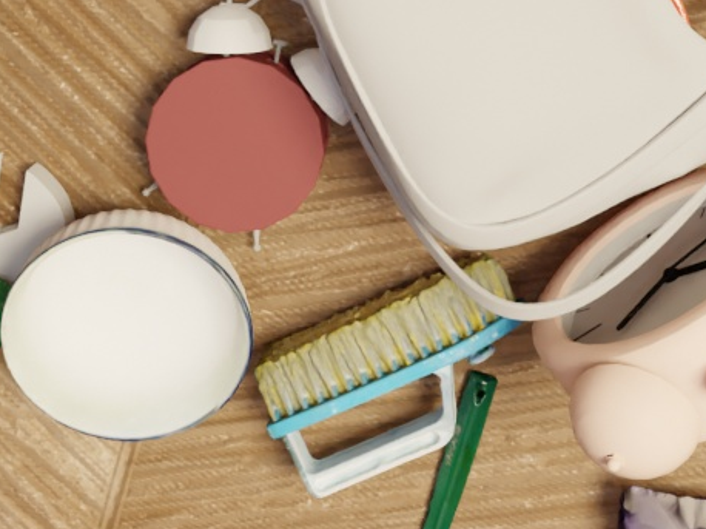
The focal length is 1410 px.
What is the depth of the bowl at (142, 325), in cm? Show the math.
Edge pixels: (1, 325), (252, 325)
Actual size across the line of sight: about 12.2 cm
Apparent size = 252 - 1 = 251 px
Distance = focal length * actual size / apparent size = 1410 * 12.2 / 251 = 68.5 cm
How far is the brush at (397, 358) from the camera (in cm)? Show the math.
Edge pixels: (269, 434), (518, 323)
Actual size across the line of sight: about 13.1 cm
Apparent size = sqrt((518 - 269)^2 + (434 - 323)^2) = 273 px
Distance = focal length * actual size / apparent size = 1410 * 13.1 / 273 = 67.7 cm
